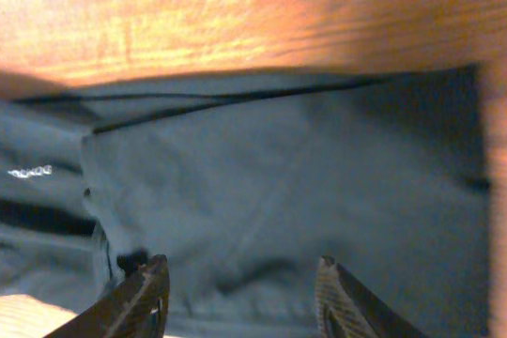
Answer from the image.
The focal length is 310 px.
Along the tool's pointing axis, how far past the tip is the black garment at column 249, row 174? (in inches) 4.0 in
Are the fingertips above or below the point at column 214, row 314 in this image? above
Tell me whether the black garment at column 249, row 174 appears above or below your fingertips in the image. above
